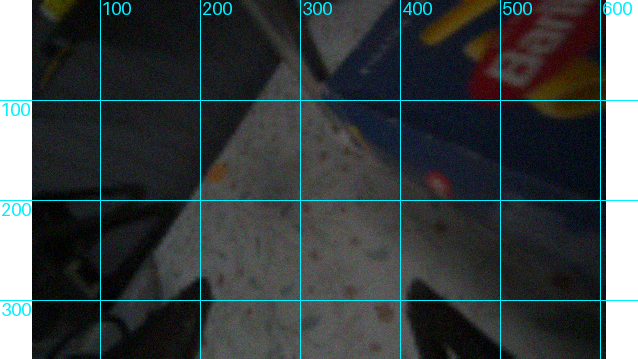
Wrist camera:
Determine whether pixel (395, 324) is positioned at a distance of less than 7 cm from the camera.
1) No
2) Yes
1)
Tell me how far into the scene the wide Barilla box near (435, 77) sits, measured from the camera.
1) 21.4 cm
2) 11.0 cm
2)
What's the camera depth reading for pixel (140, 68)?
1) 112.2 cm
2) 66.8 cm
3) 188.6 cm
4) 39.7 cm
4)
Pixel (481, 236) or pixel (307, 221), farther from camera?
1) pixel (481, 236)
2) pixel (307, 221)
2)
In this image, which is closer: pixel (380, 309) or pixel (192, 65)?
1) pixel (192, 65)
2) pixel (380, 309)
2)
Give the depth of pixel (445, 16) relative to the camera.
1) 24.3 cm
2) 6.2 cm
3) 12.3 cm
3)
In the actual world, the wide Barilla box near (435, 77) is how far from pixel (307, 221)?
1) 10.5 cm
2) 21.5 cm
2)
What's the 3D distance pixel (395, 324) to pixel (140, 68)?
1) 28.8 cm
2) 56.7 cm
2)
